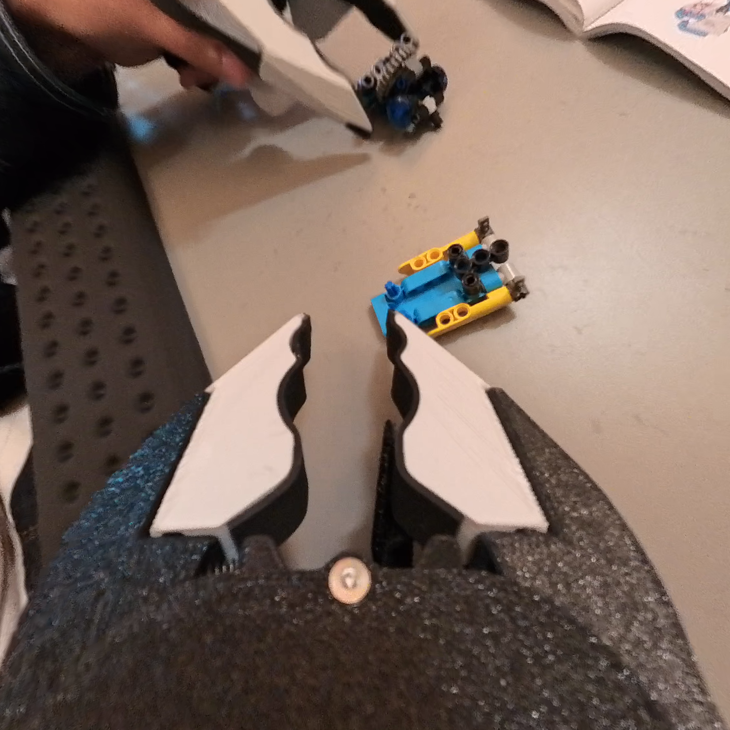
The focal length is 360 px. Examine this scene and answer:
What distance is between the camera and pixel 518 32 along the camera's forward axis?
0.209 meters

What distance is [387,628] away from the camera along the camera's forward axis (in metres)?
0.048

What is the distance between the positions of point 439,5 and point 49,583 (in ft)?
1.123

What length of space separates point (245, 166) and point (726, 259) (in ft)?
0.852

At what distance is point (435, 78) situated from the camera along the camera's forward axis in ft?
0.629

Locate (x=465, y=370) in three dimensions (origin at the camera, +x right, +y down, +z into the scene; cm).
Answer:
(2.8, 0.1, 10.2)

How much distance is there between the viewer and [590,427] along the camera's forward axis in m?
0.143

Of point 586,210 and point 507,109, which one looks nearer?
point 586,210

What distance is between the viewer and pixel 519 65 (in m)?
0.202

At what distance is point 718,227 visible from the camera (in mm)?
153

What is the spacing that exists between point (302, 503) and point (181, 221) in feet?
0.752

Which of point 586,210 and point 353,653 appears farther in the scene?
point 586,210

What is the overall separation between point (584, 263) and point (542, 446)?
120mm

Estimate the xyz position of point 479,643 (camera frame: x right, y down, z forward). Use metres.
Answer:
(0.014, 0.035, 0.047)

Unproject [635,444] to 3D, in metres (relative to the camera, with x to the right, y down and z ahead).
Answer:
(0.101, 0.029, 0.138)

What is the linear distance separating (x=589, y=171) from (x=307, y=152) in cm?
16.1

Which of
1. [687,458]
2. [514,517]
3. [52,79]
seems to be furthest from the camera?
[52,79]

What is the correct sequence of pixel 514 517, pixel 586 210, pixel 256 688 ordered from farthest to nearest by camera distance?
pixel 586 210
pixel 514 517
pixel 256 688

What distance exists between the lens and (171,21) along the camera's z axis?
0.575ft

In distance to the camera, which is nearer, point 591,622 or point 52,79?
point 591,622

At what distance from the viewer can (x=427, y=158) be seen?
0.199 meters

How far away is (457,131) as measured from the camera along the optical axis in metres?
0.199

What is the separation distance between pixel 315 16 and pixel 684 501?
30.4cm
